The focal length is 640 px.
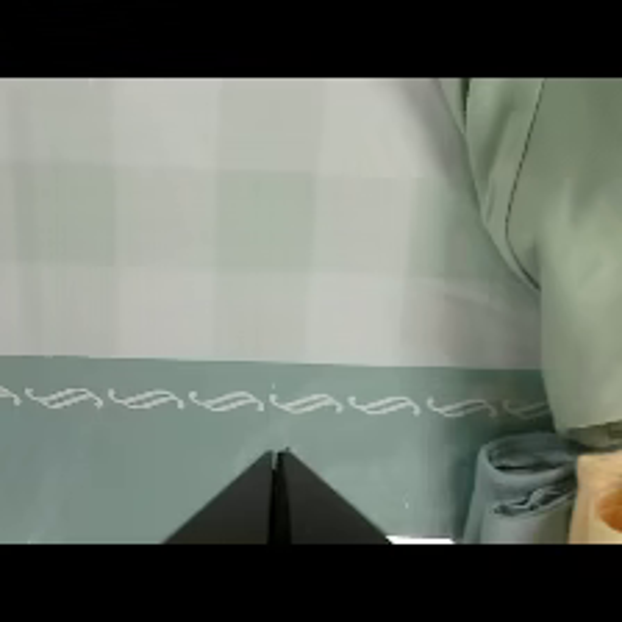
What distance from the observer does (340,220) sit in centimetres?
28.3

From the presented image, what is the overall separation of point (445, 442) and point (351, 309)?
0.288ft

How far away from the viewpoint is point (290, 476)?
172mm

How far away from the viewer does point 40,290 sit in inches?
11.16

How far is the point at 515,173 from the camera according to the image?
0.276 m

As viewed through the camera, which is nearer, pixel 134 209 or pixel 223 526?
pixel 223 526

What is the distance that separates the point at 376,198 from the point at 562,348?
10.7 centimetres

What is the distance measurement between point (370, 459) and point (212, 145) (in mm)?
170

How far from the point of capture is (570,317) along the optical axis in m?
0.280

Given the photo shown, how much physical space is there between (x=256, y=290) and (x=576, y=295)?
140 millimetres

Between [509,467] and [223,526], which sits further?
[509,467]

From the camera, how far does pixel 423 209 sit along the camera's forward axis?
0.930ft

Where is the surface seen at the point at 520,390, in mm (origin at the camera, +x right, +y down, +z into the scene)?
(125, 22, 317)

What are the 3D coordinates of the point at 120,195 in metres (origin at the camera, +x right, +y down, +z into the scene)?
(-0.064, -0.064, 0.272)

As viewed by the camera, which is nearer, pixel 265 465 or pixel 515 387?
pixel 265 465

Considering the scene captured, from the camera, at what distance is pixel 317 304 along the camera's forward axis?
0.296 metres

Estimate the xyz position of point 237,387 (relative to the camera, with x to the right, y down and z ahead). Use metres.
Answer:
(-0.016, 0.020, 0.305)

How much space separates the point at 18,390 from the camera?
0.967 feet

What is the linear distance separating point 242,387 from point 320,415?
42mm

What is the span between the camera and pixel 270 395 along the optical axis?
0.310m

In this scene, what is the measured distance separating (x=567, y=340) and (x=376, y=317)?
0.084m
